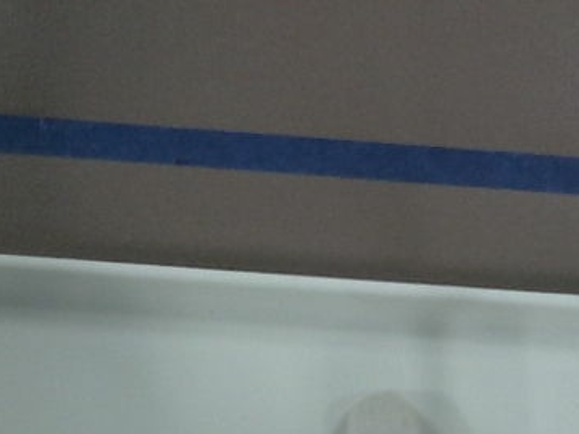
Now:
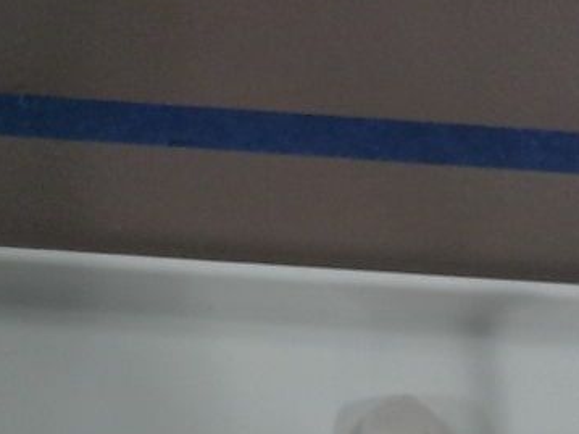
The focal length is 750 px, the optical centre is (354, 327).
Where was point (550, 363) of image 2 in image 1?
[518, 363]
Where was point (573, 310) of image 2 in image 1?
[538, 315]
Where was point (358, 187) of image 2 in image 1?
[346, 203]
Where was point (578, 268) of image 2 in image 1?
[544, 277]
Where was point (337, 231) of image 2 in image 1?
[327, 243]
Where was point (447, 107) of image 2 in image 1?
[427, 131]
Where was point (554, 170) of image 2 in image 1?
[523, 188]
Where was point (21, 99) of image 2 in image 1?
[42, 121]
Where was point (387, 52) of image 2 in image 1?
[374, 81]
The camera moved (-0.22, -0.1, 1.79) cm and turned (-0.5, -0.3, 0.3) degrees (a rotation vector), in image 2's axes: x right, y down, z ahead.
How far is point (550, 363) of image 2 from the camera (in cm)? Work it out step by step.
Same point in image 1: (518, 363)
Lens distortion: small
Corrected for the turn = (518, 363) rotated by (0.5, 0.3, -0.3) degrees = (522, 356)
Shift in x = 522 − 550 = -28 px
Pixels from centre = 522 − 354 = 168 px
Depth = (focal length × move right − pixels from centre × move ahead) ÷ shift = (750 × (-0.22) − 168 × 1.79) ÷ (-28) = (-165 − 300.72) ÷ (-28) = -465.72 ÷ (-28) = 16.6 cm
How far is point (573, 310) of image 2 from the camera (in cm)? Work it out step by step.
Same point in image 1: (538, 315)
Lens distortion: small
Corrected for the turn = (538, 315) rotated by (0.5, 0.3, -0.3) degrees = (542, 307)
Shift in x = 542 − 573 = -31 px
Pixels from centre = 542 − 354 = 188 px
Depth = (focal length × move right − pixels from centre × move ahead) ÷ shift = (750 × (-0.22) − 188 × 1.79) ÷ (-31) = (-165 − 336.52) ÷ (-31) = -501.52 ÷ (-31) = 16.2 cm
